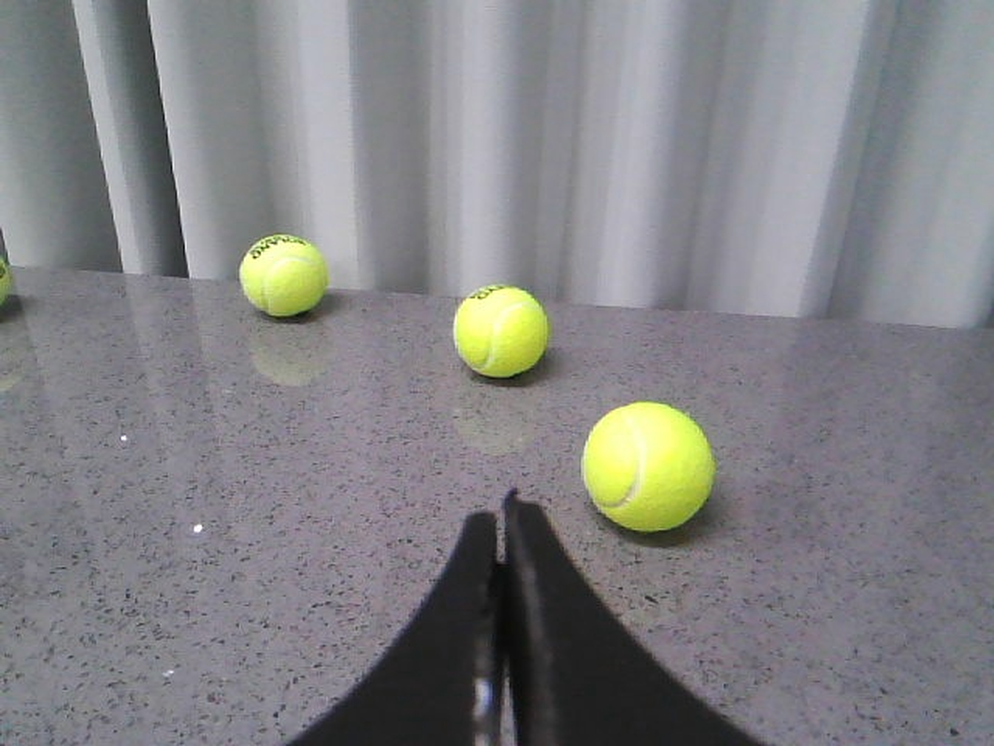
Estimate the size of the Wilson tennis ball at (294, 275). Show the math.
Physical size ≈ 6.8 cm
Endpoints: (239, 275), (326, 275)
Size in the image = 326 - 239 = 87 px
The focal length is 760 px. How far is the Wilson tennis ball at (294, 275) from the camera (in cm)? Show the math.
Distance = focal length × physical size / size in the image = 760 × 6.8 / 87 = 59.4 cm
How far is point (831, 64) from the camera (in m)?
0.59
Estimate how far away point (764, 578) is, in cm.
37.5
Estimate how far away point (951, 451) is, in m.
0.49
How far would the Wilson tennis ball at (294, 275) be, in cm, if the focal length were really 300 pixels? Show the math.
Distance = focal length × physical size / size in the image = 300 × 6.8 / 87 = 23.4 cm
